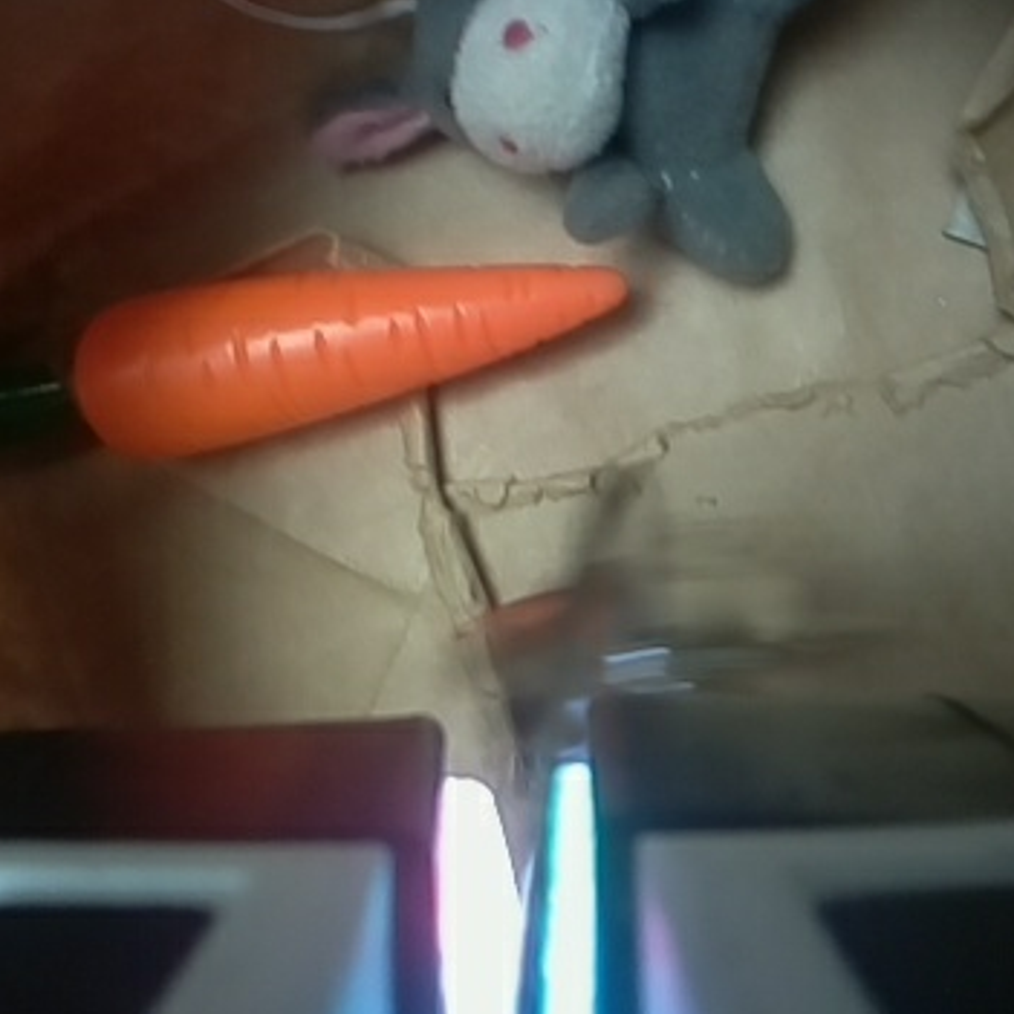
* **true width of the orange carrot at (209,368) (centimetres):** 2
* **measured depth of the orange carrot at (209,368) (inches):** 6
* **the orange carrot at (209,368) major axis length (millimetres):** 96
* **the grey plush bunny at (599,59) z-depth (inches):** 5
